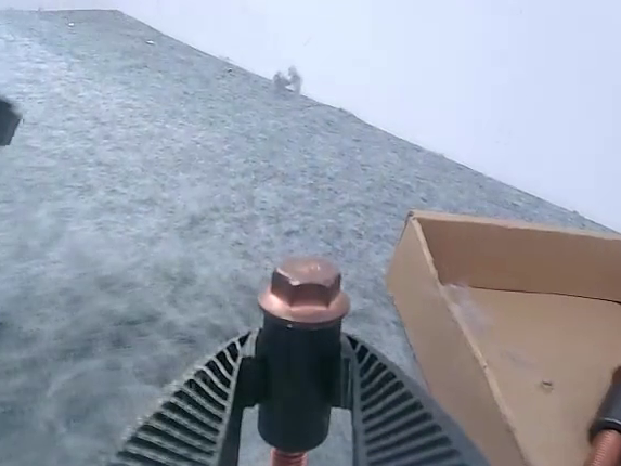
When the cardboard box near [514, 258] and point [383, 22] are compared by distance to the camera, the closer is the cardboard box near [514, 258].
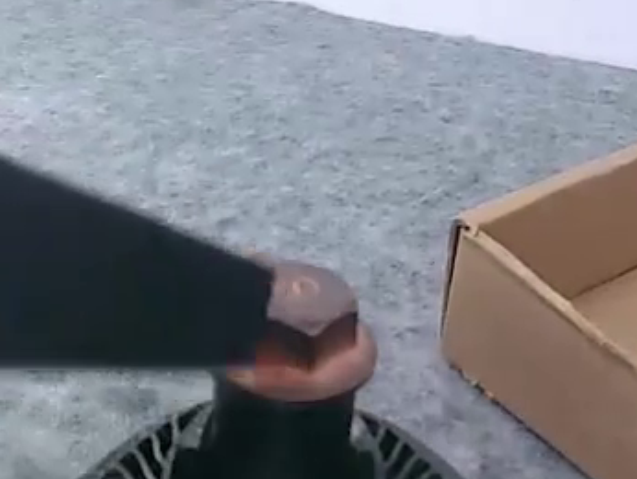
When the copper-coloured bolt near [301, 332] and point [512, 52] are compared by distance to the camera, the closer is the copper-coloured bolt near [301, 332].
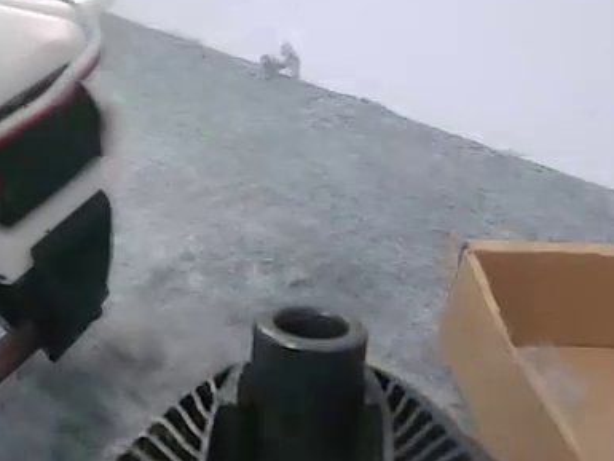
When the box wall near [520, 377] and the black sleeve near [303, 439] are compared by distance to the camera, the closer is the black sleeve.
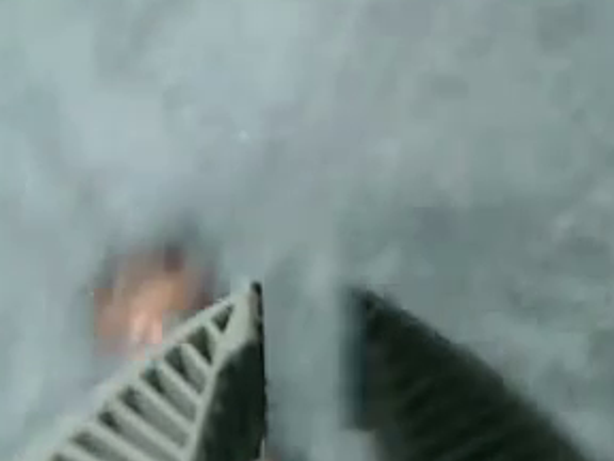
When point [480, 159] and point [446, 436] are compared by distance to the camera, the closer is point [446, 436].
